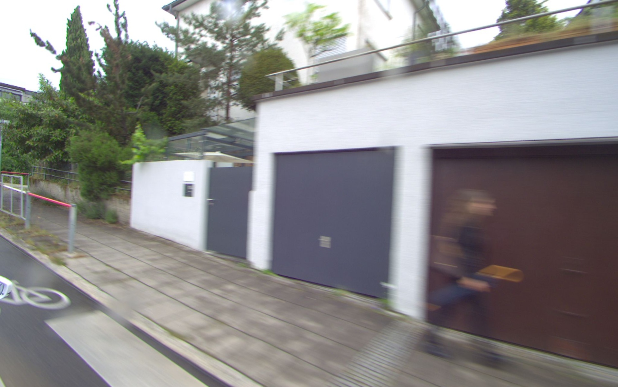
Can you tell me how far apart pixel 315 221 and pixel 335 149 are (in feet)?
3.71

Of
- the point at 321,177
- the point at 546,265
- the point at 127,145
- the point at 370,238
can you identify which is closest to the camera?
the point at 546,265

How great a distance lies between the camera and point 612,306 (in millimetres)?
3205

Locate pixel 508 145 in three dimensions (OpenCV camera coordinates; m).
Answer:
(2.16, -0.59, 3.46)

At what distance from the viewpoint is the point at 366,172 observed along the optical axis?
4.59m

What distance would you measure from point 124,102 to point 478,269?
1038 cm

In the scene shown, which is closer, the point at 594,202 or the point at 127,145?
the point at 594,202

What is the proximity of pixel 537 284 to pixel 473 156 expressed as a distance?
1.55 m

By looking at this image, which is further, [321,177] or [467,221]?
[321,177]

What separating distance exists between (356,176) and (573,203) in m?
2.52

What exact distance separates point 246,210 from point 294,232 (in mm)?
1215

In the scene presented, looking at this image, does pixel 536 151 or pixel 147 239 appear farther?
pixel 147 239

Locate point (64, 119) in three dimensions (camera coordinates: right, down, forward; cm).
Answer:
(-849, -275, 1096)

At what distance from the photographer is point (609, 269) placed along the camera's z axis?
3223 mm

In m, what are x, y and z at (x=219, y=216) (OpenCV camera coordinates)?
(-1.84, 0.29, 6.41)

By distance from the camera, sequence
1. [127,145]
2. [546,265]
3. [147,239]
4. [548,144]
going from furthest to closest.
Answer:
1. [127,145]
2. [147,239]
3. [546,265]
4. [548,144]

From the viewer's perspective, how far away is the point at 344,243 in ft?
15.6

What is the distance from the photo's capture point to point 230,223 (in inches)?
243

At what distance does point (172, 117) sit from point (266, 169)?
8062mm

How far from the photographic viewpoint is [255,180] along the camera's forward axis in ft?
18.9

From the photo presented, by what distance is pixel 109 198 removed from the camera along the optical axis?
8.83 metres

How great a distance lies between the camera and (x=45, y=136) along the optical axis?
10.8m

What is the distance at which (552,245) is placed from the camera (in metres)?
3.44
